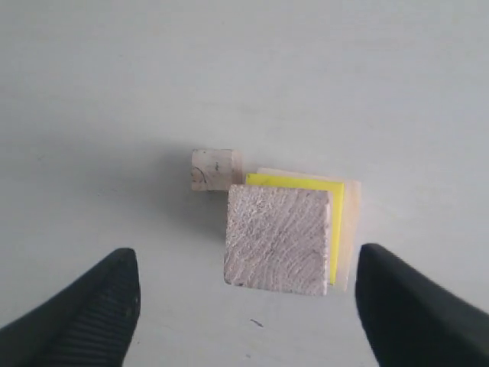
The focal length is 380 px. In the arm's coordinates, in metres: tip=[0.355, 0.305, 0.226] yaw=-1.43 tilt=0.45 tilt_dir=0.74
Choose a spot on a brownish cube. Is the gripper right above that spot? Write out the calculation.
Brownish cube: pixel (280, 238)
Going straight down, the gripper lands at: (277, 241)
Offset right in the image ≈ 0.001 m
Offset up in the image ≈ 0.002 m
Image right, in the arm's axes = (cos(yaw), sin(yaw)) = (cos(-1.43), sin(-1.43)) = (0.140, -0.990)
Image up, in the arm's axes = (-sin(yaw), cos(yaw)) = (0.990, 0.140)
Move = offset right × image right + offset up × image up = 0.001 × (0.140, -0.990) + 0.002 × (0.990, 0.140) = (0.002, -0.001) m
Target = tip + move = (0.355, 0.305) + (0.002, -0.001) = (0.357, 0.304) m
Length of the move = √(0.002² + (-0.001)²) = 0.002 m
Lined up (within 0.02 m)? 0.002 < 0.02, so yes
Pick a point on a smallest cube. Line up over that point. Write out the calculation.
Smallest cube: pixel (215, 168)
Going straight down, the gripper lands at: (277, 241)
Offset right in the image ≈ -0.083 m
Offset up in the image ≈ 0.035 m
Image right, in the arm's axes = (cos(yaw), sin(yaw)) = (cos(-1.43), sin(-1.43)) = (0.140, -0.990)
Image up, in the arm's axes = (-sin(yaw), cos(yaw)) = (0.990, 0.140)
Move = offset right × image right + offset up × image up = -0.083 × (0.140, -0.990) + 0.035 × (0.990, 0.140) = (0.023, 0.087) m
Target = tip + move = (0.355, 0.305) + (0.023, 0.087) = (0.378, 0.392) m
Length of the move = √(0.023² + 0.087²) = 0.090 m
Lined up before moving (within 0.02 m)? 0.090 ≥ 0.02, so no
